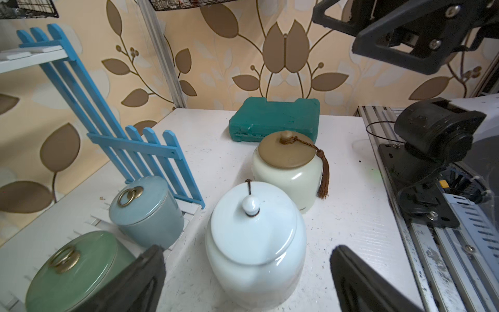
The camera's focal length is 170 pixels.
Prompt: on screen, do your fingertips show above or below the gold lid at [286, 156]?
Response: below

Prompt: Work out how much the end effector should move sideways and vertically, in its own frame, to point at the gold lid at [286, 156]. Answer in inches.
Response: 2.4 right, then 1.5 down

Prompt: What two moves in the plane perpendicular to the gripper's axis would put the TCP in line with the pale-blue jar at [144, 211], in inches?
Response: 5.5 left, then 3.1 down

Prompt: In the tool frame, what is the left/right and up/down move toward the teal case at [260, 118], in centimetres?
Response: 3.3 right, then 4.7 down

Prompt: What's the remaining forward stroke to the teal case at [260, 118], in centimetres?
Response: 41.7

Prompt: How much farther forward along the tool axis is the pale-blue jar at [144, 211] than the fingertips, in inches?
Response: 4.4

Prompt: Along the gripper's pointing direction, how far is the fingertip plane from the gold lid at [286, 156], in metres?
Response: 0.184

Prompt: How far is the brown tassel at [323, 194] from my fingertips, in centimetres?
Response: 27.5

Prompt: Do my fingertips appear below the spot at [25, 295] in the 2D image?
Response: no

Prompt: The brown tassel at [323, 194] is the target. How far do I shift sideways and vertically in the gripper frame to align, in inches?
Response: 5.5 right, then 4.9 down

